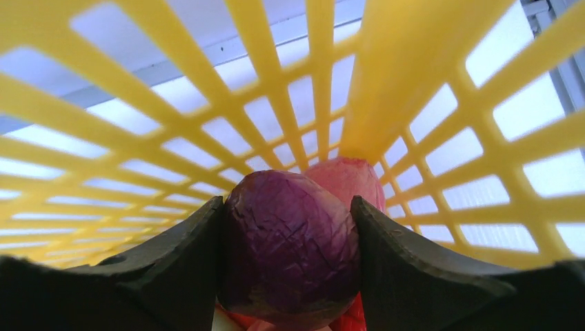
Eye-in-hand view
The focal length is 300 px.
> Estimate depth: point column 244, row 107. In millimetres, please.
93mm.
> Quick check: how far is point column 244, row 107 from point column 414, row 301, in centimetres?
7.1cm.
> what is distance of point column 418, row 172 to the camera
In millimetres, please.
134mm.
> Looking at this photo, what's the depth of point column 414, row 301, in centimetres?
7.1cm.
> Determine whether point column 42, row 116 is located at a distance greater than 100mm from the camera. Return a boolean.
False
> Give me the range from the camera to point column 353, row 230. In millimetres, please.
117mm.
